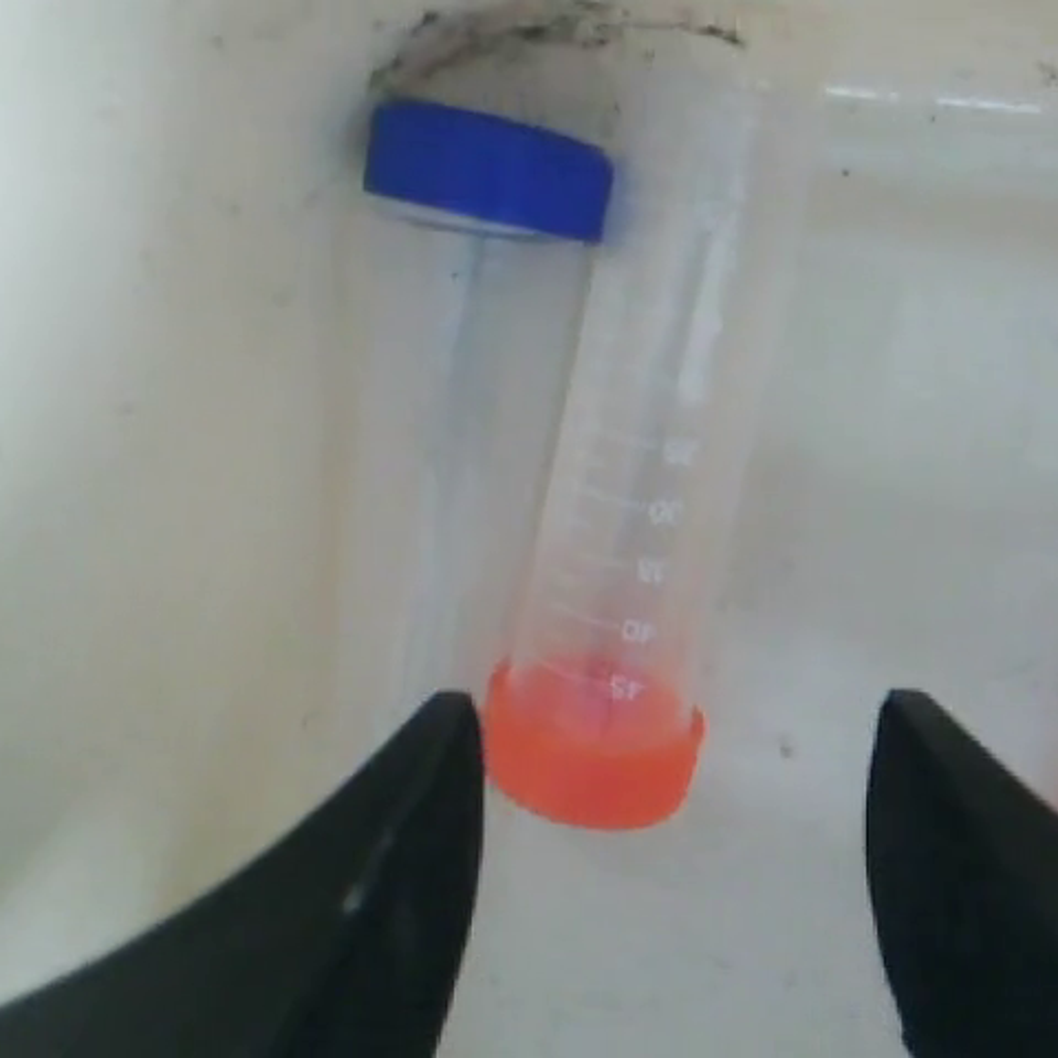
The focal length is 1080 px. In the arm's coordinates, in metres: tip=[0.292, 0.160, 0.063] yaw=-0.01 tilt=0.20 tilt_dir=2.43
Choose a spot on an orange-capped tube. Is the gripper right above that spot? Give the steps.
Orange-capped tube: at (596, 761)
Spot straight below the gripper: (730, 603)
Offset right in the image ≈ -0.017 m
Offset up in the image ≈ -0.016 m
Image right, in the arm's axes = (cos(yaw), sin(yaw)) = (cos(-0.01), sin(-0.01)) = (1.000, -0.010)
Image up, in the arm's axes = (-sin(yaw), cos(yaw)) = (0.010, 1.000)
Move = offset right × image right + offset up × image up = -0.017 × (1.000, -0.010) + (-0.016) × (0.010, 1.000) = (-0.017, -0.016) m
New position = tip + move = (0.292, 0.160) + (-0.017, -0.016) = (0.275, 0.144) m
Distance to move = √((-0.017)² + (-0.016)²) = 0.023 m
Lined up (within 0.02 m)? 0.023 ≥ 0.02, so no
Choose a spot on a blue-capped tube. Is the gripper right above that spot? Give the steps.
Blue-capped tube: at (490, 173)
Spot straight below the gripper: (730, 603)
Offset right in the image ≈ -0.031 m
Offset up in the image ≈ 0.066 m
Image right, in the arm's axes = (cos(yaw), sin(yaw)) = (cos(-0.01), sin(-0.01)) = (1.000, -0.010)
Image up, in the arm's axes = (-sin(yaw), cos(yaw)) = (0.010, 1.000)
Move = offset right × image right + offset up × image up = -0.031 × (1.000, -0.010) + 0.066 × (0.010, 1.000) = (-0.030, 0.066) m
New position = tip + move = (0.292, 0.160) + (-0.030, 0.066) = (0.262, 0.226) m
Distance to move = √((-0.030)² + 0.066²) = 0.072 m
Lined up (within 0.02 m)? 0.072 ≥ 0.02, so no
